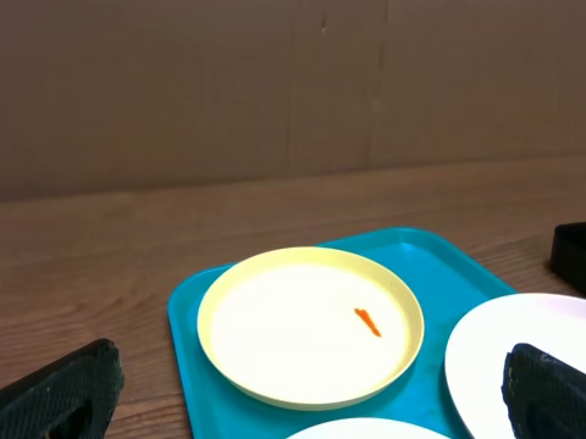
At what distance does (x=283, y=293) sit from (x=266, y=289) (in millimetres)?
16

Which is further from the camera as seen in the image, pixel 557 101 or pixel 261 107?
pixel 557 101

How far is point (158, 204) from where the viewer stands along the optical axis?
0.55m

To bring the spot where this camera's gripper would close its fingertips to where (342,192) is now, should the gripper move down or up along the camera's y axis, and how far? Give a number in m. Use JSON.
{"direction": "up", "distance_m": 0.075}

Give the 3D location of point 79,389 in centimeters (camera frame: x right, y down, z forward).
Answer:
(-4.3, 3.4, 8.1)

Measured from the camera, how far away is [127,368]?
30.6cm

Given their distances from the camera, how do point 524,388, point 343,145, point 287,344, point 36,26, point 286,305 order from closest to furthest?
point 524,388 < point 287,344 < point 286,305 < point 36,26 < point 343,145

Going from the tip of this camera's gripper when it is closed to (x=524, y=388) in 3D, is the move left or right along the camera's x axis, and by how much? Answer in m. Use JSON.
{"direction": "right", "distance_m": 0.048}

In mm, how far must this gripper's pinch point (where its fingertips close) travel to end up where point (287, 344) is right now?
235

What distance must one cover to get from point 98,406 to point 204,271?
0.30 m

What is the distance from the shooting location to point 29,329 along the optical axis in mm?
341

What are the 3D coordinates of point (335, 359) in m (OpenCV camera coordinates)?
(0.033, 0.109, 0.306)

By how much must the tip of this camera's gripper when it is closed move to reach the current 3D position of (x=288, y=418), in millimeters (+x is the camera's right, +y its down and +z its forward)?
(-6, 101, 171)

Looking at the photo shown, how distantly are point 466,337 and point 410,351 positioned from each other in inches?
1.90

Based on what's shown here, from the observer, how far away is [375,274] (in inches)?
14.88

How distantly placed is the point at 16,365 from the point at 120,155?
0.33 meters

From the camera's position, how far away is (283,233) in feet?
1.58

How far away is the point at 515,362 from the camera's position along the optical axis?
8.9 cm

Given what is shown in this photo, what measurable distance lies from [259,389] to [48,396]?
0.23 meters

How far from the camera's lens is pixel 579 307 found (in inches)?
12.43

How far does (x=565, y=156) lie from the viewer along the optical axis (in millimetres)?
753

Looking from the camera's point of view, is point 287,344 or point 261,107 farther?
point 261,107

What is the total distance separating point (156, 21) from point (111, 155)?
19.0 centimetres

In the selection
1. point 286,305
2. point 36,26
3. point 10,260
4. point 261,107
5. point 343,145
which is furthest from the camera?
point 343,145

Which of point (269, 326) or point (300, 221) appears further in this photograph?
point (300, 221)

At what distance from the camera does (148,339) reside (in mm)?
332

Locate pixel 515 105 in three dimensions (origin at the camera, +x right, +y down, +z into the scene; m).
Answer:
(0.402, -0.206, 0.692)
